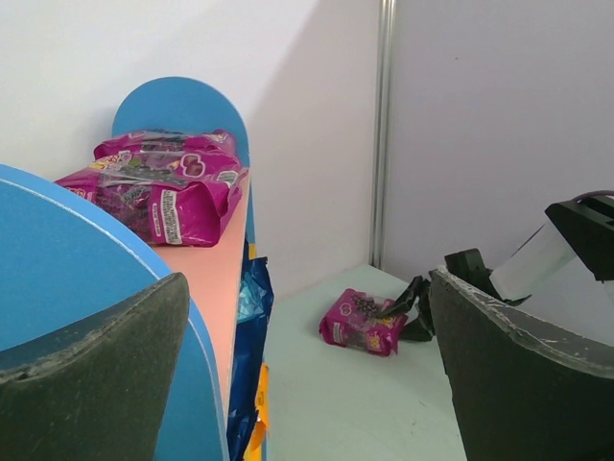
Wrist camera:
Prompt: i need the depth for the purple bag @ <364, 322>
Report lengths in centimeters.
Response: Approximately 85.6 centimeters.

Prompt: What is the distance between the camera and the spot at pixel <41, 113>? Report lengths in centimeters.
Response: Approximately 61.2 centimeters.

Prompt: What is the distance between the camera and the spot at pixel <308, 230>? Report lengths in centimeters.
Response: Estimated at 103.8 centimeters.

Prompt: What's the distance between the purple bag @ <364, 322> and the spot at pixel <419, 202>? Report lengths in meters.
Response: Just about 0.379 meters.

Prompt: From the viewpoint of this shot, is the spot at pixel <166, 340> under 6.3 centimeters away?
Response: no

